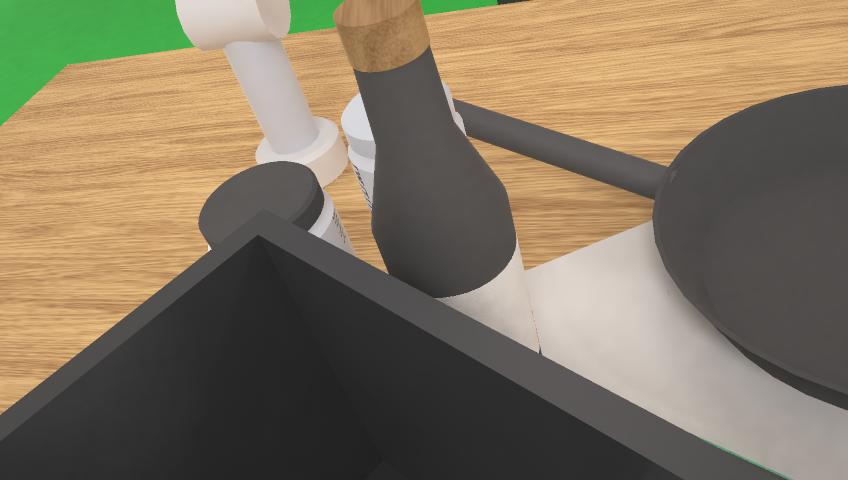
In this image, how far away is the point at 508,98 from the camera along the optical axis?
600 millimetres

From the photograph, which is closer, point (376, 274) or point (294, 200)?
point (376, 274)

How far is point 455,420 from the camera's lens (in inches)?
9.34

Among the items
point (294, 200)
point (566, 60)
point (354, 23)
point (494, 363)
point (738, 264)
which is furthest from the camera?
point (566, 60)

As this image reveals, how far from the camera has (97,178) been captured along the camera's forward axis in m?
0.68

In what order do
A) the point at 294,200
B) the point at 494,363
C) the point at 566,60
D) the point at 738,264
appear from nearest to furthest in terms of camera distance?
the point at 494,363
the point at 294,200
the point at 738,264
the point at 566,60

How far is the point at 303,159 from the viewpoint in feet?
1.79

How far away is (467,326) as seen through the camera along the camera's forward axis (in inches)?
7.85

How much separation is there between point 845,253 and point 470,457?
0.27 metres

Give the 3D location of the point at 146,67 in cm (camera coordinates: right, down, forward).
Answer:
(-34.8, -21.6, 85.9)

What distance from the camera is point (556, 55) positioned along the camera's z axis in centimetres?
63.3

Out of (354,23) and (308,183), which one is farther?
(308,183)

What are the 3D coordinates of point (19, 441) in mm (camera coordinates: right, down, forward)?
(-128, 64, 217)

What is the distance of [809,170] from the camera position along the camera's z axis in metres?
0.44

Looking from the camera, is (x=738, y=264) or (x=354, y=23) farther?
(x=738, y=264)

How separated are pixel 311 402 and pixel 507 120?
240 millimetres

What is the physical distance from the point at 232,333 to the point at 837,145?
0.39 meters

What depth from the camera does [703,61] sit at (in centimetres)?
56.8

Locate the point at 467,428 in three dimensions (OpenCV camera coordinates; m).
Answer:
(0.015, 0.064, 0.234)

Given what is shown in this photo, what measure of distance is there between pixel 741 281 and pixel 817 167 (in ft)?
0.37

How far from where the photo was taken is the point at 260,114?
1.750 feet

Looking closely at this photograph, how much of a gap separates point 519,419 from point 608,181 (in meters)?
0.27

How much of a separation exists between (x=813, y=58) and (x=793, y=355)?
29.5 centimetres
